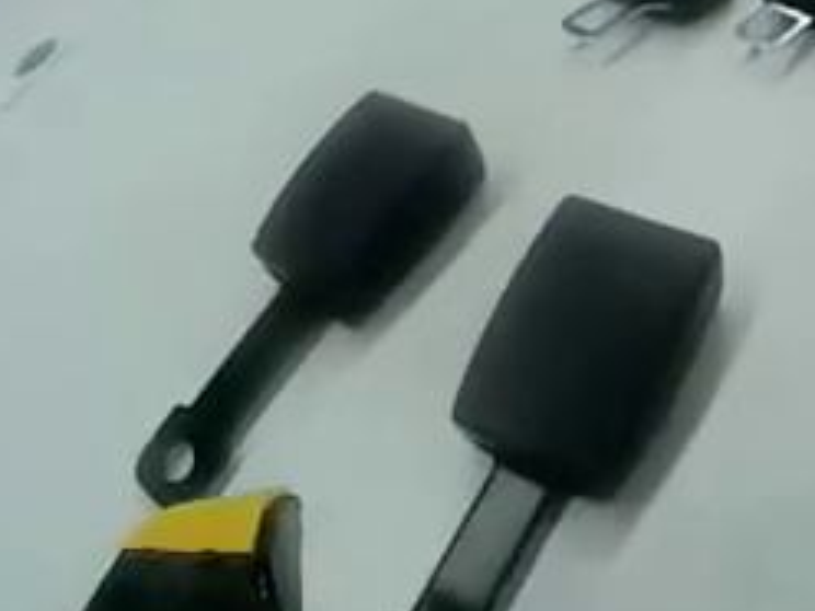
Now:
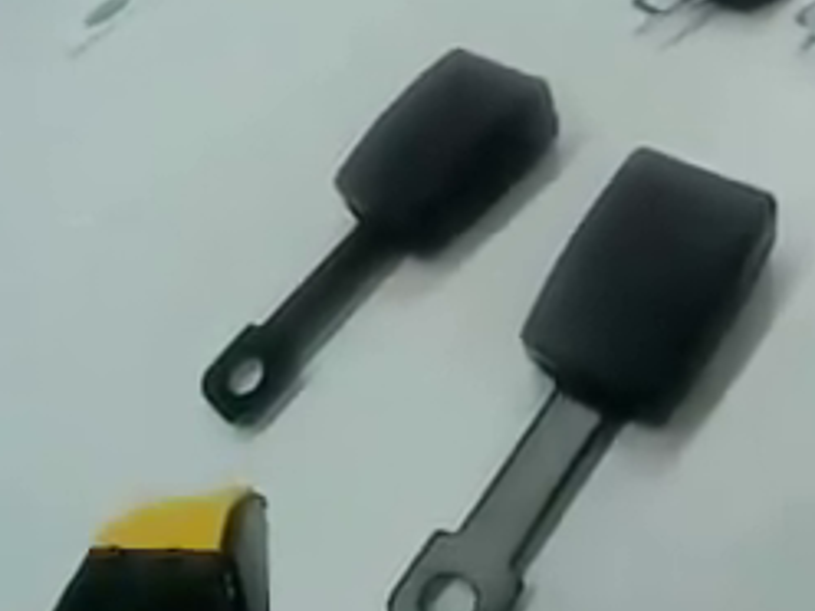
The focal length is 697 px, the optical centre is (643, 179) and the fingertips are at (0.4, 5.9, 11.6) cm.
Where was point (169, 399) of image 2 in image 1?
[106, 484]
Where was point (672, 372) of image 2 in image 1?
[617, 445]
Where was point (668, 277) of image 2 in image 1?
[606, 343]
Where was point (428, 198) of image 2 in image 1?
[352, 259]
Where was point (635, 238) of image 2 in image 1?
[568, 300]
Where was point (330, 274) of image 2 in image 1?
[255, 346]
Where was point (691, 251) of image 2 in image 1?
[629, 311]
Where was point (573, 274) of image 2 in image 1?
[503, 344]
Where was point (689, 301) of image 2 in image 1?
[630, 367]
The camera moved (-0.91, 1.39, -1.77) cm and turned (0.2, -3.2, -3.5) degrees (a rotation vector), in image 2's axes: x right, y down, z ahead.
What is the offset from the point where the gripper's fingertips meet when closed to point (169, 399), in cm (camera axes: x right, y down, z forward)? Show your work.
Match in image 1: (106, 484)
Lens distortion: too large to triangulate
Depth ≈ 18.3 cm
Right of the camera ≈ -15.7 cm
Down from the camera ≈ 7.3 cm
Offset = (right, down, depth) − fingertips = (-15.7, 7.3, 18.3) − (0.4, 5.9, 11.6) = (-16.1, 1.4, 6.7) cm
Would closing now pinch that exact spot? no
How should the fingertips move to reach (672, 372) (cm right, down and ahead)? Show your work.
Match in image 1: (617, 445)
Lens distortion: too large to triangulate
Depth ≈ 17.3 cm
Right of the camera = (x − centre x) × depth ÷ focal length = (672 − 643) × 17.3 ÷ 697 = 0.7 cm
Down from the camera = (y − centre y) × depth ÷ focal length = (372 − 179) × 17.3 ÷ 697 = 4.8 cm
Offset = (right, down, depth) − fingertips = (0.7, 4.8, 17.3) − (0.4, 5.9, 11.6) = (0.3, -1.1, 5.7) cm
Would closing now pinch that exact spot? no
